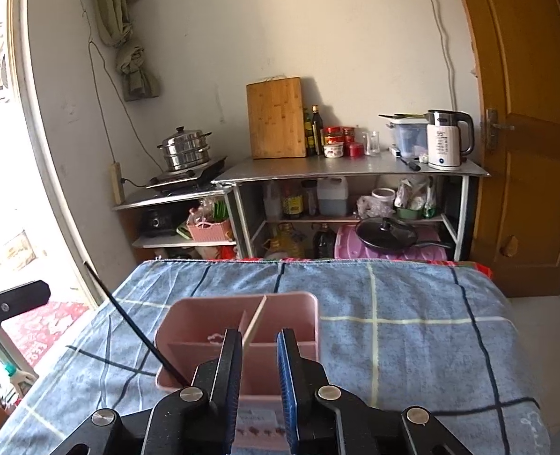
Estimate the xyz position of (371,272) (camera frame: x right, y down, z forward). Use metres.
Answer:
(0.165, 0.078, 0.499)

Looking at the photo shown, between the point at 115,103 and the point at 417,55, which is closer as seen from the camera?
the point at 417,55

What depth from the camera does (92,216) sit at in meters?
1.290

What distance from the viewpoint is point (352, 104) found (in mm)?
1407

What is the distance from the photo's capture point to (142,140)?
5.310 feet

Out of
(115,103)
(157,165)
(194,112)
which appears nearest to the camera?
(115,103)

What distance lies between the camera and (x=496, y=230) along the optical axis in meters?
1.127

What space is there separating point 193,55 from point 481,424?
1925mm

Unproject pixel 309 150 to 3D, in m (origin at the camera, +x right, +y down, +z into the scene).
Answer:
(0.163, -0.420, 1.516)

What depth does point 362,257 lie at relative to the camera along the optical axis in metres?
1.282

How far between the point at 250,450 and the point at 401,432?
0.861 feet

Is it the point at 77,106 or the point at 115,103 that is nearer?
the point at 77,106

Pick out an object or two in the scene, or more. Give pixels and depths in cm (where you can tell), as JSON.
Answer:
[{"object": "pink divided utensil holder", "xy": [297, 308], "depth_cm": 26.6}, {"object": "kettle", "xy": [446, 139], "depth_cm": 95.6}, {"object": "wooden door", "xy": [531, 116]}, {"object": "black chopstick", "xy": [127, 318]}, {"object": "pale wooden chopstick", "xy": [257, 317]}, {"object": "table stand metal shelves", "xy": [353, 170], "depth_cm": 115.0}]

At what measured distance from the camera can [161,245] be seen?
1491mm

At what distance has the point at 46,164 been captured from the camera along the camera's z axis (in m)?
1.058

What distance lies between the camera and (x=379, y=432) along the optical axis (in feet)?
0.191

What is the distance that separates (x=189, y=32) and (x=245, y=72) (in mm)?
462

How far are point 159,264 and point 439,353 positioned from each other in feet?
2.013
